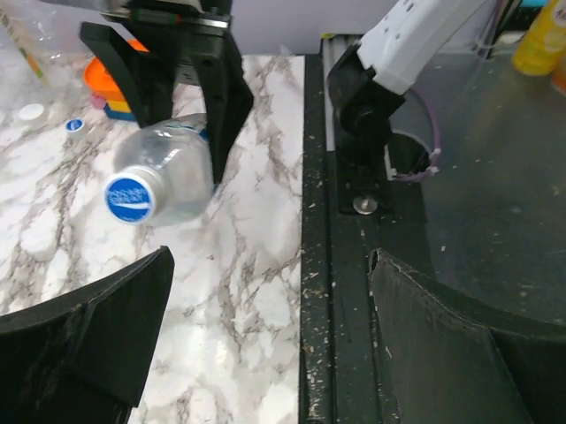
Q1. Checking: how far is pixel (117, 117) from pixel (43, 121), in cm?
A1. The straight-line distance between pixel (117, 117) and pixel (43, 121) is 12.0 centimetres.

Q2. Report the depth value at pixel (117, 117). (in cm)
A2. Pixel (117, 117) is at a depth of 54.7 centimetres.

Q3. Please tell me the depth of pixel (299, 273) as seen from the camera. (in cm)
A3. The picture puts pixel (299, 273) at a depth of 41.0 centimetres.

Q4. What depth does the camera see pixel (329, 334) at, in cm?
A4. The picture puts pixel (329, 334) at a depth of 38.6 centimetres.

